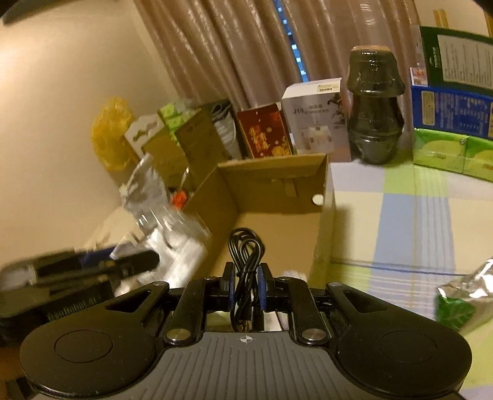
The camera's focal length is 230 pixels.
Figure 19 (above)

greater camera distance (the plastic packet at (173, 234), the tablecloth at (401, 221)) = tablecloth
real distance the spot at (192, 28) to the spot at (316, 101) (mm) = 1451
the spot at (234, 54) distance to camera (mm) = 1286
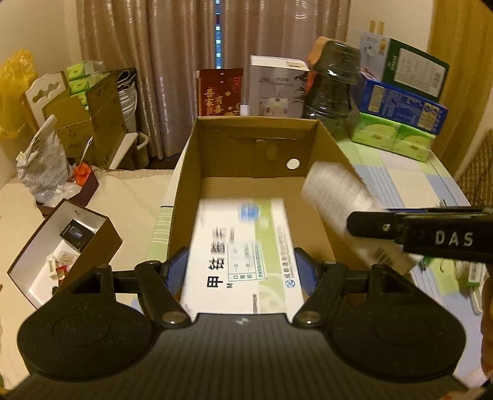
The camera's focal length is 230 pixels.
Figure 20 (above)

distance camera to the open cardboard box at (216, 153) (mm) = 409
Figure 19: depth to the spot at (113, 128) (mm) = 1206
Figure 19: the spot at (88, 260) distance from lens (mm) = 161
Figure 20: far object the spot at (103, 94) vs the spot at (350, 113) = spot at (103, 94)
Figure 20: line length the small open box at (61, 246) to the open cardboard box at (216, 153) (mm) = 637
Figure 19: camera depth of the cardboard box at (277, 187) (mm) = 417
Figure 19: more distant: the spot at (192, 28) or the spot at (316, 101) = spot at (192, 28)
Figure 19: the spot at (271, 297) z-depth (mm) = 91
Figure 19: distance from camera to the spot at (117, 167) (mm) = 1349
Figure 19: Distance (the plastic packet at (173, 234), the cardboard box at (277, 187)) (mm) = 271
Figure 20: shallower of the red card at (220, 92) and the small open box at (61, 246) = red card
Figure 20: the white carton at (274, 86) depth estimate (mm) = 492
